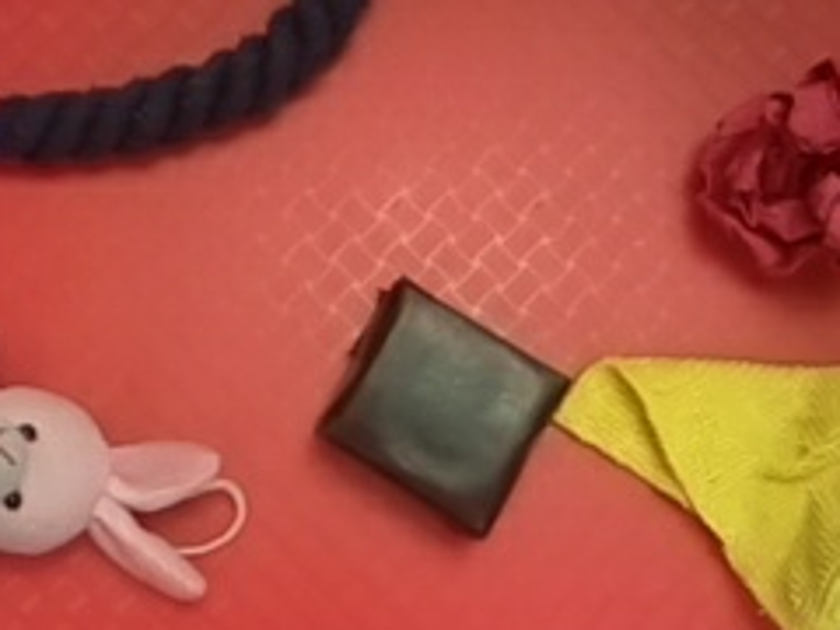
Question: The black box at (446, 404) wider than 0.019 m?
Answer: Yep.

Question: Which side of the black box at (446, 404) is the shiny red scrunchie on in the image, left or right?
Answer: Right.

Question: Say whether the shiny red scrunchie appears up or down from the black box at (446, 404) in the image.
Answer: Up.

